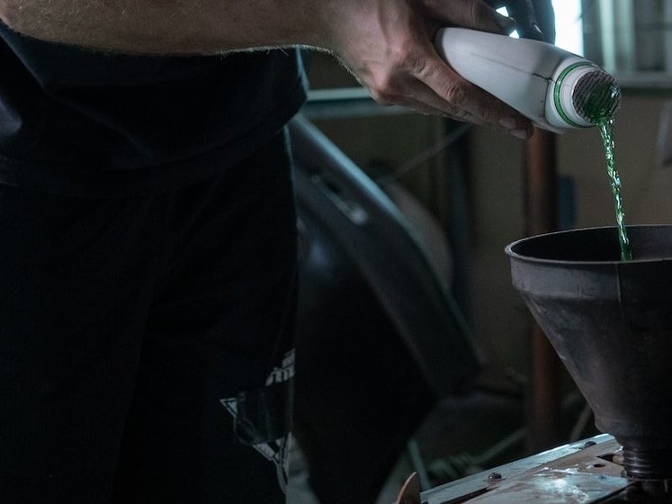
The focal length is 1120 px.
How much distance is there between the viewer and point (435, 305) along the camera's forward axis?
249 centimetres

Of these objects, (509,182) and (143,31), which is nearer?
(143,31)

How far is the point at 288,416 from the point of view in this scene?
4.70 feet

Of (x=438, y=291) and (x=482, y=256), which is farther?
(x=482, y=256)

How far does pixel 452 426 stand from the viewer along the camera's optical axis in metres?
3.77

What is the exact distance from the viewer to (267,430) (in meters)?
1.40

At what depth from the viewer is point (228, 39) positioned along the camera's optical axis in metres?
1.08

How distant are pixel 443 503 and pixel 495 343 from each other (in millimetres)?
3203

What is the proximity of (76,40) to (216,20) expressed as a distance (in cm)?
14

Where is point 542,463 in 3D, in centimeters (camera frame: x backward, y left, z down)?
(-102, -19, 19)

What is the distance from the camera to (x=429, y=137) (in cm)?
423

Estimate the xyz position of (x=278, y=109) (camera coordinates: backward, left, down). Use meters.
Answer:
(-1.37, 0.07, -0.17)

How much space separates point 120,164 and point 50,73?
0.40ft

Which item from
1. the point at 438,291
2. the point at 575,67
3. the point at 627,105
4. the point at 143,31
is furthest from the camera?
the point at 627,105

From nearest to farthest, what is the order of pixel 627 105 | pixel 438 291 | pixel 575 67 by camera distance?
pixel 575 67, pixel 438 291, pixel 627 105

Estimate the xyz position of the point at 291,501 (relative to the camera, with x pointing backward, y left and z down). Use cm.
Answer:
(-299, 12, 67)

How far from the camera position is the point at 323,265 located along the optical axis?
2.45 m

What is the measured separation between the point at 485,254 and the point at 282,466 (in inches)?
109

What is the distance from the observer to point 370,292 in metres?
2.42

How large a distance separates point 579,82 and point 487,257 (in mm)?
3272

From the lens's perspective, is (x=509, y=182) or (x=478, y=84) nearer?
(x=478, y=84)

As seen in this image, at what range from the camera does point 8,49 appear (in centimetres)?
120

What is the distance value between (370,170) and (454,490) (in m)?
3.36
